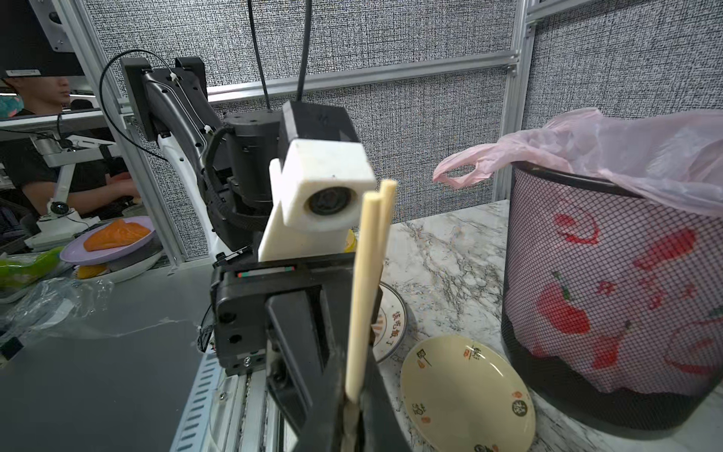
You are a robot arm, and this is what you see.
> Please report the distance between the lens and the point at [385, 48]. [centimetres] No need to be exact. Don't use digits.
sixty-six centimetres
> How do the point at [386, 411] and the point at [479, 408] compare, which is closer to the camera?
the point at [386, 411]
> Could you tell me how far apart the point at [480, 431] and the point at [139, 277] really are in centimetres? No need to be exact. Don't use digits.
eighty-three centimetres
